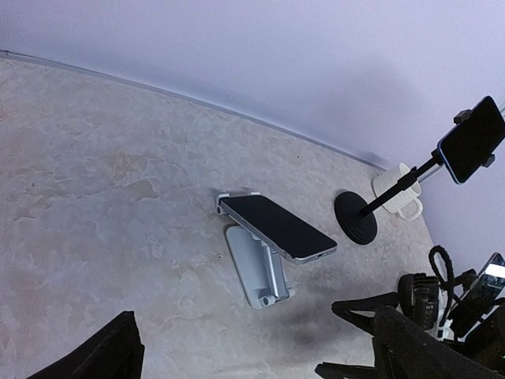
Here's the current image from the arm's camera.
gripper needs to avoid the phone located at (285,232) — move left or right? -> left
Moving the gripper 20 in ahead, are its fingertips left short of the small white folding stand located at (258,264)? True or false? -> false
